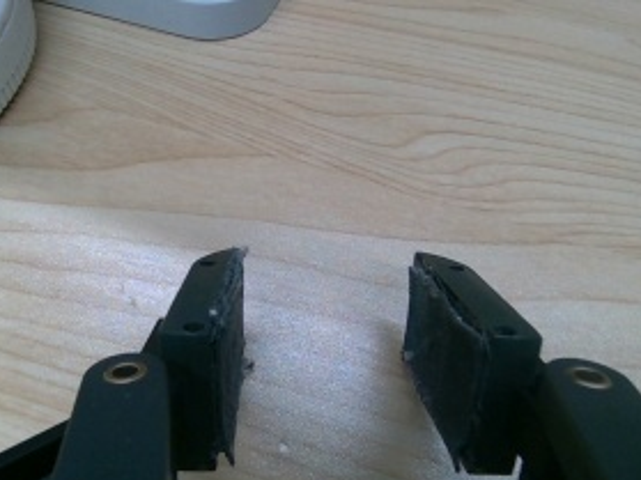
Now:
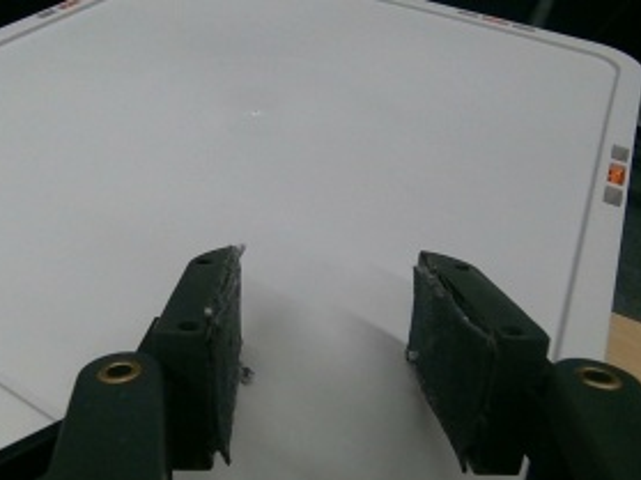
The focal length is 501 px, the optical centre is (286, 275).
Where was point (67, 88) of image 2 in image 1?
out of view
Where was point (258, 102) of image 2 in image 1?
out of view
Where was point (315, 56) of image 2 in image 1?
out of view
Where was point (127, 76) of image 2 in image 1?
out of view
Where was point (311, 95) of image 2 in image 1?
out of view
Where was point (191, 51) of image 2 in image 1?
out of view
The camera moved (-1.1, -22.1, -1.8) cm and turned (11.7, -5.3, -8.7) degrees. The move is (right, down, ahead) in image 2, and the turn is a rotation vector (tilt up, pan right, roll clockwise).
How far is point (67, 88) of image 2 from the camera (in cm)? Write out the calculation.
Match in image 1: out of view, so can't triangulate
Depth ≈ 17.4 cm
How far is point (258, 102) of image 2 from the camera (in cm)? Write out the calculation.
Match in image 1: out of view, so can't triangulate
Depth ≈ 17.7 cm
